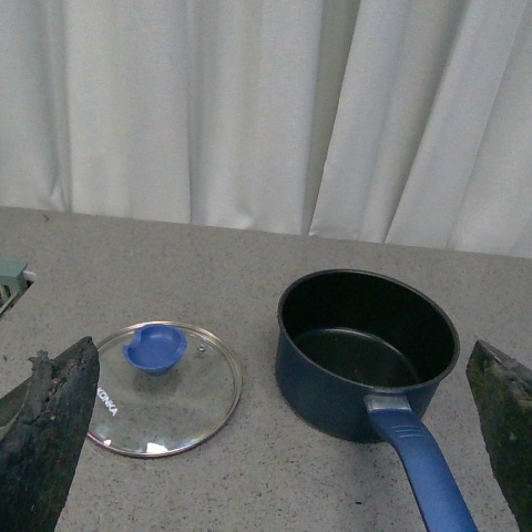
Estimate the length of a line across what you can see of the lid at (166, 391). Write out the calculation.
Physical span: about 12.3 cm
Edge pixels: (159, 456), (174, 322)
Span in the image = sqrt((174 - 159)^2 + (456 - 322)^2) = 135 px
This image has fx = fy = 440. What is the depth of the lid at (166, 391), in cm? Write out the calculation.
Depth = focal length * physical span / span in the image = 440 * 12.3 / 135 = 40.1 cm
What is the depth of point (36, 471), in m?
0.074
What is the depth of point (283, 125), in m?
0.623
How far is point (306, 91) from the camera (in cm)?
59.5
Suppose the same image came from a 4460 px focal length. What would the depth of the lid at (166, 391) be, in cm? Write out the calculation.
Depth = focal length * physical span / span in the image = 4460 * 12.3 / 135 = 406.4 cm
